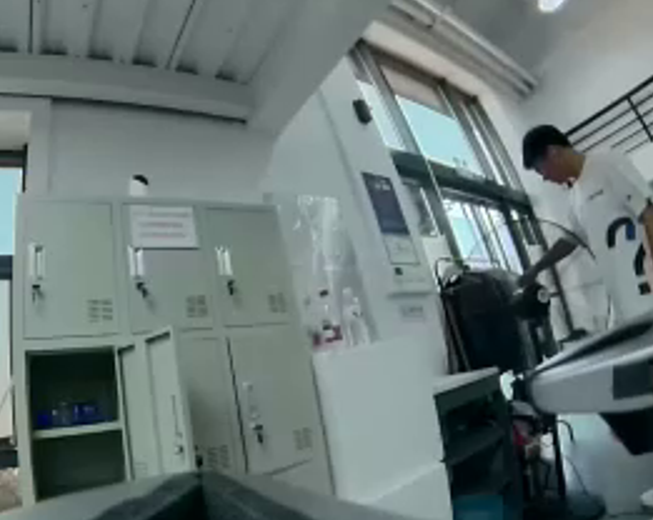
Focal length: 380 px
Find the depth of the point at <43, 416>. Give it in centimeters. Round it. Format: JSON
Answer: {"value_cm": 78}
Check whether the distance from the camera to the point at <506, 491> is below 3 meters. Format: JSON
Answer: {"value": true}
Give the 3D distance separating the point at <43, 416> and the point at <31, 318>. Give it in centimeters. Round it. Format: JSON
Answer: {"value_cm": 30}
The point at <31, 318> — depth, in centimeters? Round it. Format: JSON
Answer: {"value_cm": 75}
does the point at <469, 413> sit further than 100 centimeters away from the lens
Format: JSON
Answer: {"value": true}
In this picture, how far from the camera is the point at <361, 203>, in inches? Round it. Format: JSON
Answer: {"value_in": 99}
